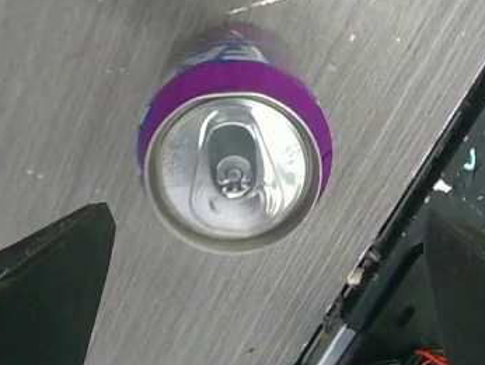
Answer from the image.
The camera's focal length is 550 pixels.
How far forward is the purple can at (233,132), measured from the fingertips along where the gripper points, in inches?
approximately 1.1 in
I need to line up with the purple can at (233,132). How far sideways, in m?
0.010 m left
